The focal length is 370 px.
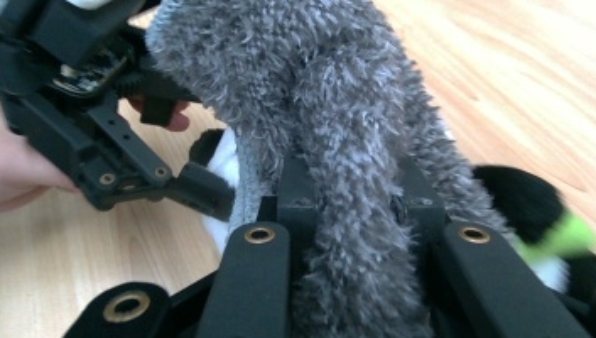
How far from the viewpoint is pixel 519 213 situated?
136mm

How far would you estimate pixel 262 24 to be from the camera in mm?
97

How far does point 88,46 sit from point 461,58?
0.919 feet

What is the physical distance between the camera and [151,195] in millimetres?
181

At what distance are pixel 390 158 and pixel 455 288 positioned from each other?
0.105ft

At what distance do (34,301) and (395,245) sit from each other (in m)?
0.29

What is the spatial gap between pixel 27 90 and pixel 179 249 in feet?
0.46

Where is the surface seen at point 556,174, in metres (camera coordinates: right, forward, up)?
(0.179, 0.244, -0.004)

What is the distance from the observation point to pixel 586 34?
0.30 metres

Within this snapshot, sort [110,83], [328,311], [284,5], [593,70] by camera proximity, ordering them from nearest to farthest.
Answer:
[328,311] < [284,5] < [110,83] < [593,70]

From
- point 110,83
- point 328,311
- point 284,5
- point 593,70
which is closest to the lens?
point 328,311

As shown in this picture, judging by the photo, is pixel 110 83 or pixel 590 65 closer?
pixel 110 83

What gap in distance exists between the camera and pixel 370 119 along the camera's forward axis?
8.6 cm

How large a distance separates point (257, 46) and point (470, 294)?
0.250 feet

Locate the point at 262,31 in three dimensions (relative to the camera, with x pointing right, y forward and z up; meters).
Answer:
(-0.009, 0.097, 0.037)

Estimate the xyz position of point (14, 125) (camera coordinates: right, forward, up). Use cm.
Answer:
(-13.2, 17.6, 2.0)

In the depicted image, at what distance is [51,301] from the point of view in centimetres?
26.2

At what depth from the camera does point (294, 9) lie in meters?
0.10

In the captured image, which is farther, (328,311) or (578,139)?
(578,139)

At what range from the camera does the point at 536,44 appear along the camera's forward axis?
0.30 meters

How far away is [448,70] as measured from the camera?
0.31 m

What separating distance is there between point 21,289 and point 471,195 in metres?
0.31

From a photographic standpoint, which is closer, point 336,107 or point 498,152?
point 336,107
